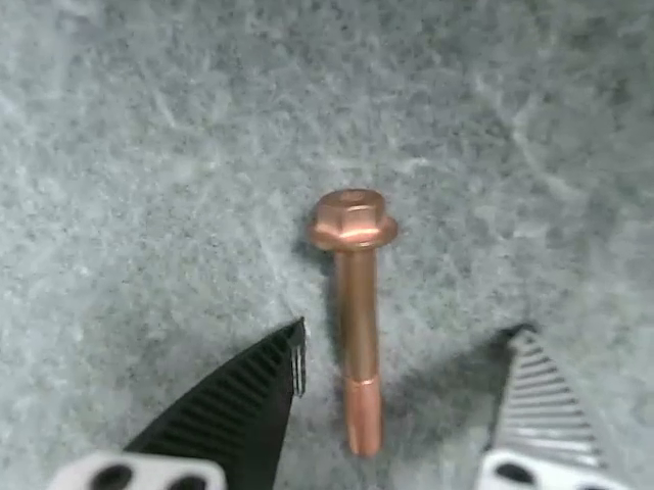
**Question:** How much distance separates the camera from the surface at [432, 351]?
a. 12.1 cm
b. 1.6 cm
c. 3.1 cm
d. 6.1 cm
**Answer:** a

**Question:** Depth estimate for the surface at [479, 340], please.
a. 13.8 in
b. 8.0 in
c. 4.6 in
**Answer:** c

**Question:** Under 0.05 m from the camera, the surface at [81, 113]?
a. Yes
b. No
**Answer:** b

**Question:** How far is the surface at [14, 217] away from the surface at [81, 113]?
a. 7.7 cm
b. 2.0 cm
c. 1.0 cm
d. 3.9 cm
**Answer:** d

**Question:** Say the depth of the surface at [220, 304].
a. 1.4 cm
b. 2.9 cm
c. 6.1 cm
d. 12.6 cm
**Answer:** d

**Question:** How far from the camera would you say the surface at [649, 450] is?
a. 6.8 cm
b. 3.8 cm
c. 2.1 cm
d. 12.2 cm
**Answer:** d

